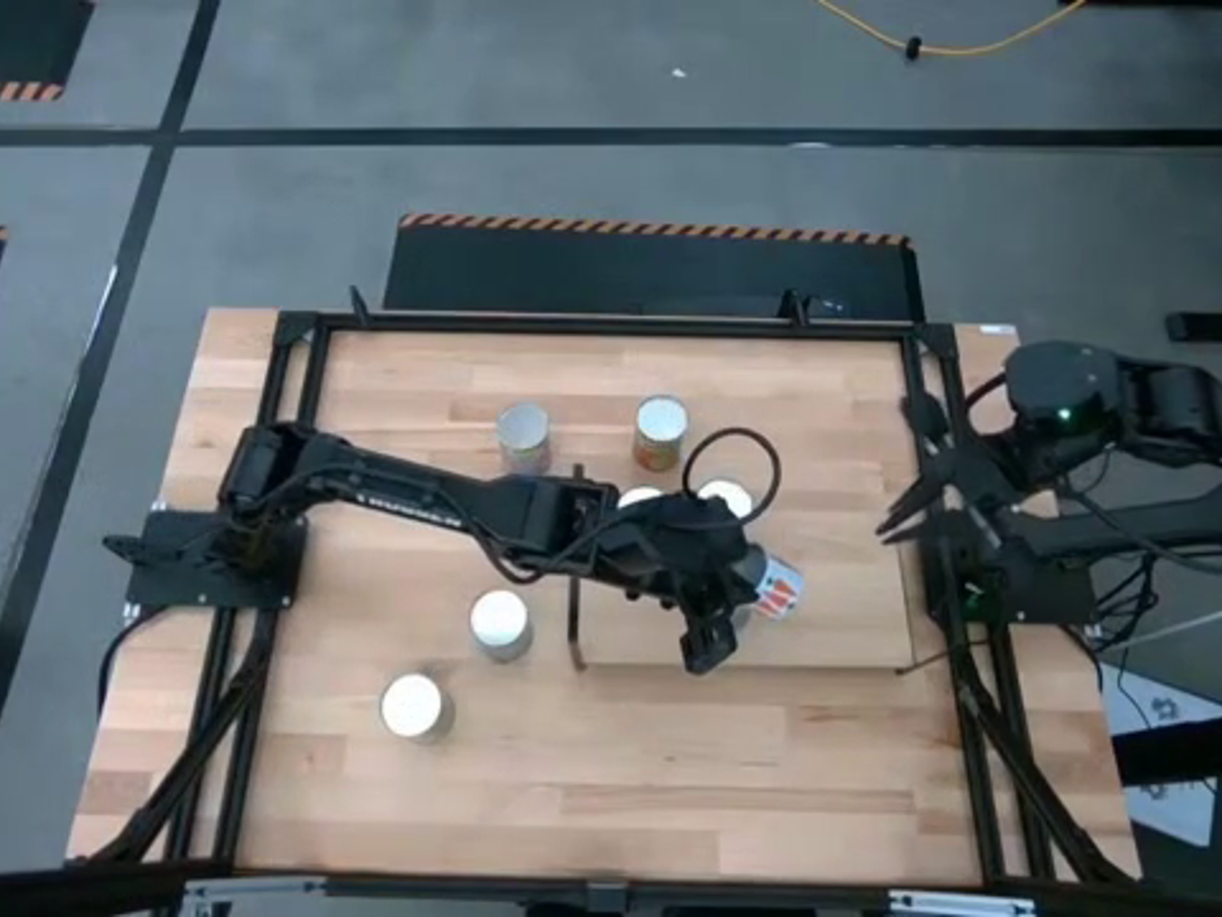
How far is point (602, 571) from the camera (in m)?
0.696
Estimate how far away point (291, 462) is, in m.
0.715
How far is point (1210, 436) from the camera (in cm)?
60.9
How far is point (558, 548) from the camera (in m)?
0.670
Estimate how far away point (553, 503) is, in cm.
67.5
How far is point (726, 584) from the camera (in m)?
0.747
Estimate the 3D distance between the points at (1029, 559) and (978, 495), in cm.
7.7
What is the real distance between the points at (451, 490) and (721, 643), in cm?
26.2
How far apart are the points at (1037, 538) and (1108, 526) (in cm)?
7.0
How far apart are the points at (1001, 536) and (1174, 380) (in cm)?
17.5
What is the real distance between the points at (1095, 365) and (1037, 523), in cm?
36.0
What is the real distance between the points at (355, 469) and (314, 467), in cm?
3.2
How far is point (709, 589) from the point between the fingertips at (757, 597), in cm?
9.3
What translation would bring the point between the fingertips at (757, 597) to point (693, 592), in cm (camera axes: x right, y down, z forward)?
-7.1, -1.6, -6.8
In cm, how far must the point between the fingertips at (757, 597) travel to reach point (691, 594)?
10.0
